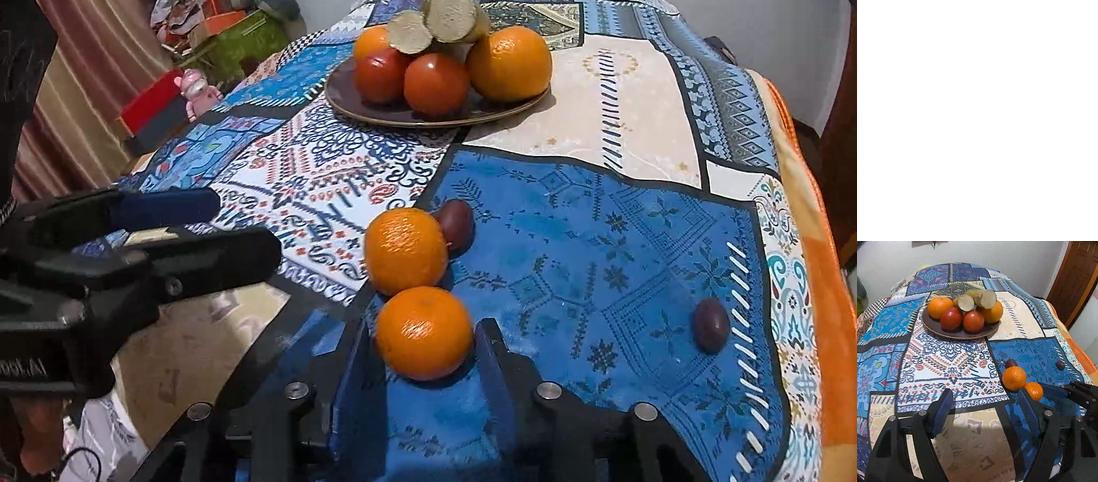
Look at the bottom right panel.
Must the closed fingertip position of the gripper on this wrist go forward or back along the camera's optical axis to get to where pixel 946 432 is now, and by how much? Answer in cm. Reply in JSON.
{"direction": "back", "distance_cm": 1.8}

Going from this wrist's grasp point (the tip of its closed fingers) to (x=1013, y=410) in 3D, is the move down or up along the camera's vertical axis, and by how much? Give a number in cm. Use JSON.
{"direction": "down", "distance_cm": 3.6}

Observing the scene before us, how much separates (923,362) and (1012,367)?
145mm

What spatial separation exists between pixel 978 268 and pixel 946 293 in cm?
33.6

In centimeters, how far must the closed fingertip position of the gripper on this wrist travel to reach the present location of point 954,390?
4.7

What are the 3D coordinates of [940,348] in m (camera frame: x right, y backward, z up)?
(-0.069, -0.199, 0.023)

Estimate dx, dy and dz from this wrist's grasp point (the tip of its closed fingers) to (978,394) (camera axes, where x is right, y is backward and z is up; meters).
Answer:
(-0.009, -0.024, -0.012)

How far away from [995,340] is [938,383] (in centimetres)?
15.1

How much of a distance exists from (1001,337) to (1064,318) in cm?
194.2

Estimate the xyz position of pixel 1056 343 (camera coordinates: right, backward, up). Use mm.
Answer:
(221, -261, 51)

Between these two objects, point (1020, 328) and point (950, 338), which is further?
point (1020, 328)

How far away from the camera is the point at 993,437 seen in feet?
0.38

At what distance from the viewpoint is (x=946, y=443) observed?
0.335 feet

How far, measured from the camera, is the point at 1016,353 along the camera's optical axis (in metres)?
0.22

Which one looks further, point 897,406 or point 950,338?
point 950,338

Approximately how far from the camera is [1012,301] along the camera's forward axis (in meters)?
0.33

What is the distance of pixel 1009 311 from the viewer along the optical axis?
0.31 metres

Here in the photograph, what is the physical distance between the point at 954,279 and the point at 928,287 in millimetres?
128

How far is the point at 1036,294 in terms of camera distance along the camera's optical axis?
1.71m

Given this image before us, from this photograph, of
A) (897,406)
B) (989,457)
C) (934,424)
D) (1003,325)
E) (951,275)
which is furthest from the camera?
(951,275)

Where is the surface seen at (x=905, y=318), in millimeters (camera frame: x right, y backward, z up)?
(-198, -249, 114)

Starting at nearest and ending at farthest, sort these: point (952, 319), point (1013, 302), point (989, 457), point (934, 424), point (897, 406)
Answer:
point (934, 424), point (989, 457), point (897, 406), point (952, 319), point (1013, 302)

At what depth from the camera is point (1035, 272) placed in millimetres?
1263

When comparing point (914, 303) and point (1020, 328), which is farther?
point (914, 303)

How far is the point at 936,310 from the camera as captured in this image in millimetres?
223

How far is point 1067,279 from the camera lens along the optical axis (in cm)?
105.7

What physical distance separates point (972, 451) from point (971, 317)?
0.724 feet
